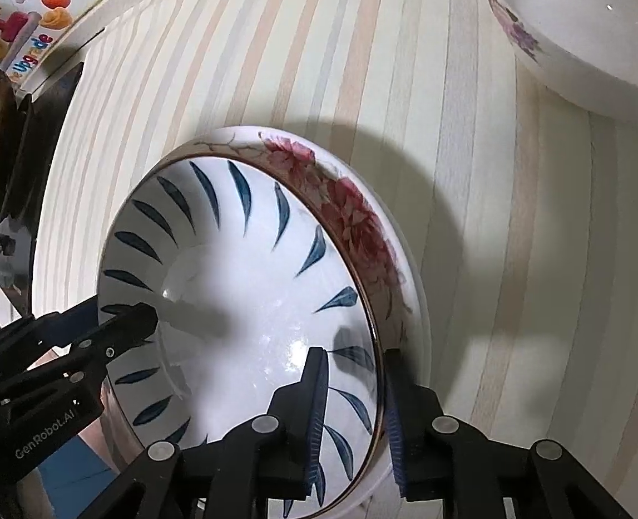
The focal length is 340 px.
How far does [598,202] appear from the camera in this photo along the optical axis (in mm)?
116

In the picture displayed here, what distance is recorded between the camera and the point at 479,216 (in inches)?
5.56

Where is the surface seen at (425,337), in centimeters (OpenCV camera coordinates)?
(3.8, 2.8, 11.6)

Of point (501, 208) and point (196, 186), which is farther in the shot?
point (196, 186)

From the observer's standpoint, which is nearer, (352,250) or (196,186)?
(352,250)

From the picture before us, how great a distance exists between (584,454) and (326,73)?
250mm

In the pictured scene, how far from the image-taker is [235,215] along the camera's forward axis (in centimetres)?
15.6

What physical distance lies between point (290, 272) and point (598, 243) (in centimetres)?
14.0

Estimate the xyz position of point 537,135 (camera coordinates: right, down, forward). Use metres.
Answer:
(0.102, -0.060, 0.130)

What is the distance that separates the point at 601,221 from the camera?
115 millimetres

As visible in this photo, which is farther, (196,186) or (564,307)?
(196,186)

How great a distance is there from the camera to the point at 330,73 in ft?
0.589

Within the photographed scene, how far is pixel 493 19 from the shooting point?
0.139 metres

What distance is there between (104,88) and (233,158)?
31.8cm

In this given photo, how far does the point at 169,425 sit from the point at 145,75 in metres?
0.302

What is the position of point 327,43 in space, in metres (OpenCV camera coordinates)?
(0.002, -0.134, 0.182)

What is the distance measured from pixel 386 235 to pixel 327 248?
0.077 ft

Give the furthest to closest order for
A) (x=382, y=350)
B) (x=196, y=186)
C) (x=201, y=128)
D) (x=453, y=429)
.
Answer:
(x=201, y=128) → (x=196, y=186) → (x=382, y=350) → (x=453, y=429)

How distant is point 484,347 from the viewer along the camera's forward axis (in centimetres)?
13.7

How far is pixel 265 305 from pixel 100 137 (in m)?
0.293

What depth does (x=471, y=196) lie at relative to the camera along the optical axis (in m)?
0.143

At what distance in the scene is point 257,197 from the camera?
14.5 centimetres

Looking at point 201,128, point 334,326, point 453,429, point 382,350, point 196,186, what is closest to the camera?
point 453,429
